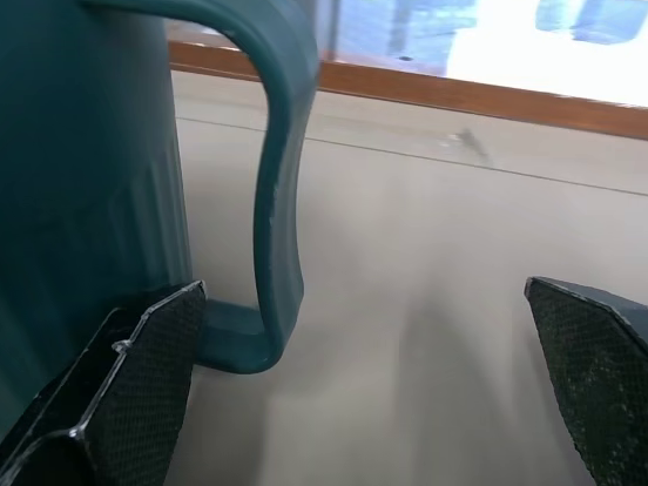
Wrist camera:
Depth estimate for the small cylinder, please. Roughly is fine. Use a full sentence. I don't see the small cylinder anywhere in the frame.
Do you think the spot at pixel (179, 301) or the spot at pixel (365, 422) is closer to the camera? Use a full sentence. Between the spot at pixel (179, 301) and the spot at pixel (365, 422), the one that comes first in depth is the spot at pixel (179, 301).
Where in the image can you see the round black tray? I can't find the round black tray in this picture.
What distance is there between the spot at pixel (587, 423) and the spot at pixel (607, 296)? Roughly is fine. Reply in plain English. Straight-line distance, the spot at pixel (587, 423) to the spot at pixel (607, 296): 2 centimetres.
